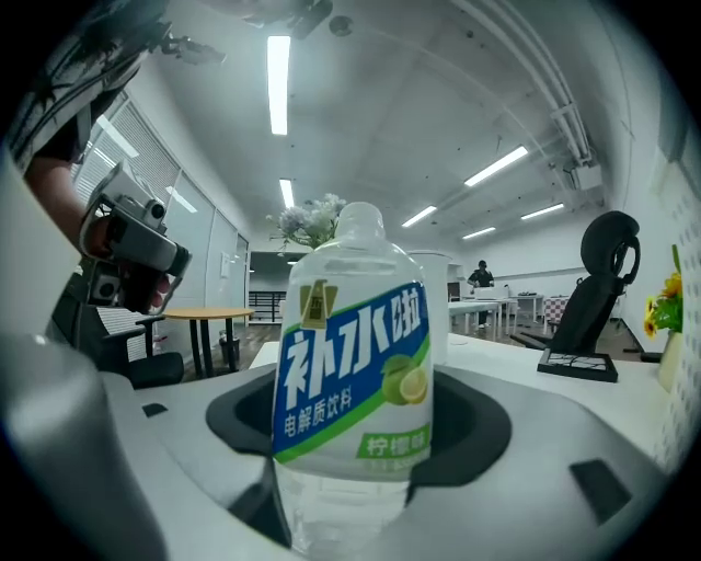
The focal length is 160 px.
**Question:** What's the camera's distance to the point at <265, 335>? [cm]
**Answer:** It's roughly 352.0 centimetres from the lens.

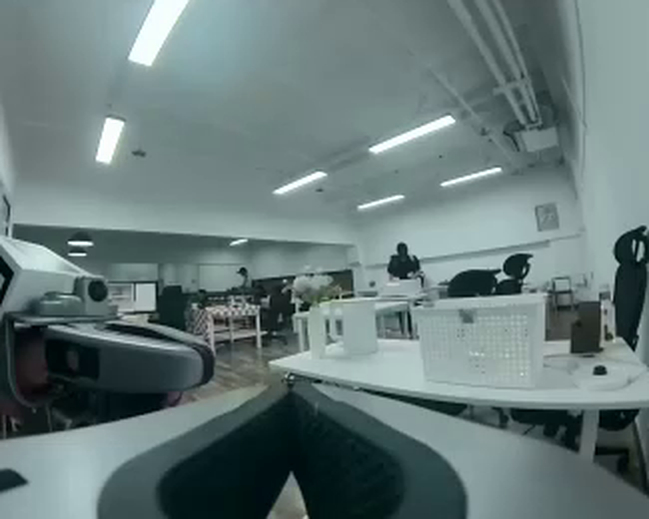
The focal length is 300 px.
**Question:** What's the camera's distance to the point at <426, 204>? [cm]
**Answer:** It's roughly 674.4 centimetres from the lens.

